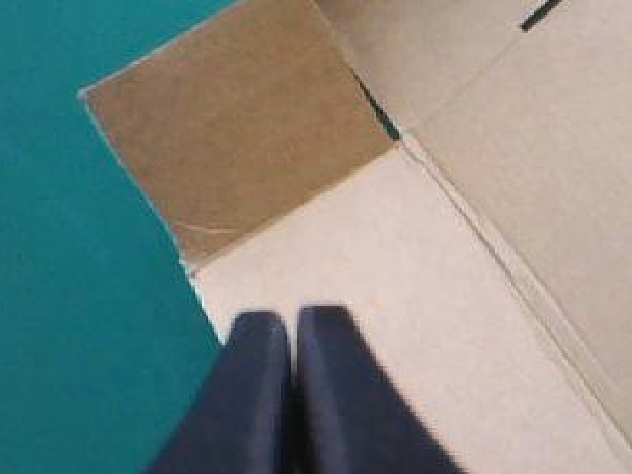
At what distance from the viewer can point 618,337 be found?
34.2 centimetres

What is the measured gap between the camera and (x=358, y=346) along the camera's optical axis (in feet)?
0.347

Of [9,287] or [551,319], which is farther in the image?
[9,287]

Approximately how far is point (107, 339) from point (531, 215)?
0.210 metres

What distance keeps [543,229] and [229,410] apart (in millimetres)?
279

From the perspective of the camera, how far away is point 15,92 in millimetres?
532

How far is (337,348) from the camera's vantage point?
0.106m

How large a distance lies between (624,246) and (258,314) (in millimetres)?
252

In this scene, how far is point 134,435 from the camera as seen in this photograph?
0.457m

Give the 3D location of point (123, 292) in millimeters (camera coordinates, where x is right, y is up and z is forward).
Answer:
(-87, -25, 470)

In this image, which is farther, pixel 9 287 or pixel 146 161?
pixel 9 287

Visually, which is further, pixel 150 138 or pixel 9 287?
pixel 9 287

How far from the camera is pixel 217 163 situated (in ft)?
1.217

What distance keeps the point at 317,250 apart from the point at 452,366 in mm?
72

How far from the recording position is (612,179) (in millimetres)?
347

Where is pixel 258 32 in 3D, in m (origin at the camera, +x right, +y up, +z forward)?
(-0.020, 0.071, 0.352)

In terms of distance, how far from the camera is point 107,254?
479 mm

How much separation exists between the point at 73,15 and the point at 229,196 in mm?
189

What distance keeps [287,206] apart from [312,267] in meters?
0.030

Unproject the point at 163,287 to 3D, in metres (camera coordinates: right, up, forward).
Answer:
(-0.067, -0.022, 0.457)

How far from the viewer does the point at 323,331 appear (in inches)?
4.39
